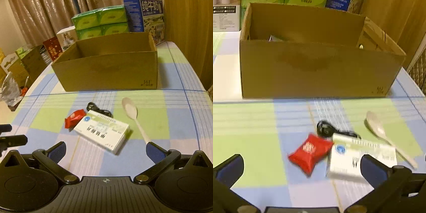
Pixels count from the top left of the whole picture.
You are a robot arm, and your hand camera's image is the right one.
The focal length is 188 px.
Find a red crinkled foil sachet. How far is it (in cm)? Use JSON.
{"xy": [310, 152], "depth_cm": 29.4}
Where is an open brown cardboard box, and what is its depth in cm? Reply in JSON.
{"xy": [316, 74], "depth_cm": 35.8}
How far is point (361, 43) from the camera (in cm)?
53.3
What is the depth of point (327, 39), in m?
0.54
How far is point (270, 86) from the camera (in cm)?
36.4
